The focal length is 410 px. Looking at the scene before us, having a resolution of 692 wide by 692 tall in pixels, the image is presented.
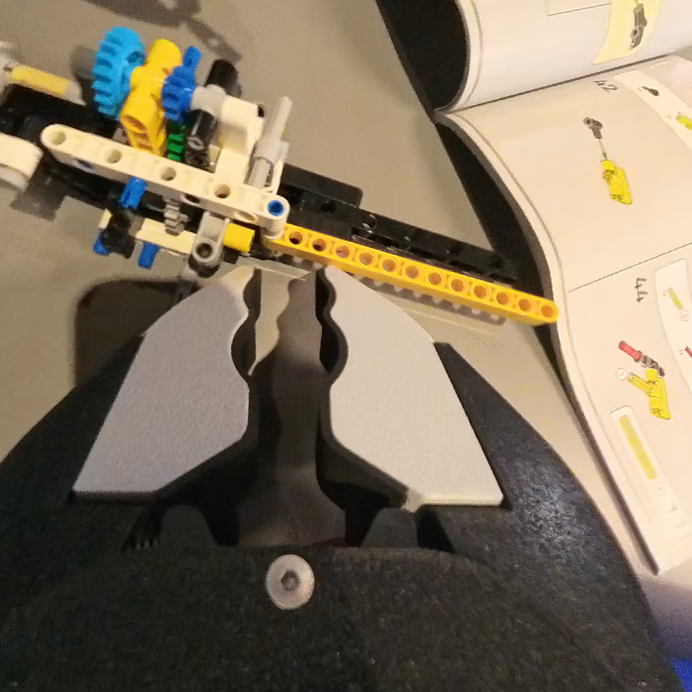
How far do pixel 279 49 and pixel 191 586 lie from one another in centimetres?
19.1

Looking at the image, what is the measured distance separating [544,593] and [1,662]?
0.210ft

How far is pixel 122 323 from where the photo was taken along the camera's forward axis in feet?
0.434

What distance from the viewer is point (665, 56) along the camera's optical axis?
198 millimetres

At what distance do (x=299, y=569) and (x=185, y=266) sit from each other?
11.2cm

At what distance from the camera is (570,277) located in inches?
6.30

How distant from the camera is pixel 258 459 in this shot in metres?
0.140

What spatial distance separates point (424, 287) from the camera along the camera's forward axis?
142mm

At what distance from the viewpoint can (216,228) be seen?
115 mm

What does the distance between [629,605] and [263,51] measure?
0.198 metres

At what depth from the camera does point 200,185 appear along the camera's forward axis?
0.339 ft

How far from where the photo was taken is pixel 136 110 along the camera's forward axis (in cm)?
9.1

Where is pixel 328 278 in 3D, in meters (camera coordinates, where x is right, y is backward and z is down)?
(-0.006, -0.118, -0.020)

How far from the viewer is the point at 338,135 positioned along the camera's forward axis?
0.162 meters

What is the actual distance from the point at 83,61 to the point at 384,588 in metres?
0.197

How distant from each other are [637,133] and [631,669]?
19.2 centimetres

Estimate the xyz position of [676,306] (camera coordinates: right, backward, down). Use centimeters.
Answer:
(13.0, -18.4, -1.8)

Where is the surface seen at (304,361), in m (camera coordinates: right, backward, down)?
(-0.016, -0.148, 0.005)
